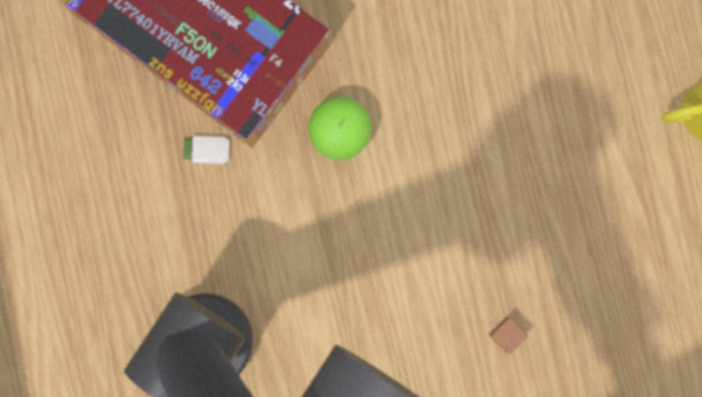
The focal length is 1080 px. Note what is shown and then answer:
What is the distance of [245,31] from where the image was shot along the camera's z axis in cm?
104.9

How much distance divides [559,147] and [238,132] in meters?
0.338

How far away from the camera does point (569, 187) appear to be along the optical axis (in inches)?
44.60

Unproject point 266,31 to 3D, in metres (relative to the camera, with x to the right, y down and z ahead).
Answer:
(-0.081, -0.161, 1.049)

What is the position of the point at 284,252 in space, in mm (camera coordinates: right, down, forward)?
(-69, 55, 1122)

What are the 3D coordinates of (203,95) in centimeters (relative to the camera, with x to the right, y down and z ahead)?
(-14.2, -10.0, 104.4)

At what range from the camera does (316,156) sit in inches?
44.45

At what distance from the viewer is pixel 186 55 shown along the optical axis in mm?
1046

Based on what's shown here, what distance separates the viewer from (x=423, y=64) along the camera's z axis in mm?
1137

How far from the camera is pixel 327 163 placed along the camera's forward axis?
3.703ft

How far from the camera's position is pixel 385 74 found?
1.136 meters

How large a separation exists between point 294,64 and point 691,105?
1.333 feet

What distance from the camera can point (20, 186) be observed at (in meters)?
1.120

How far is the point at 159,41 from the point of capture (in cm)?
104.6
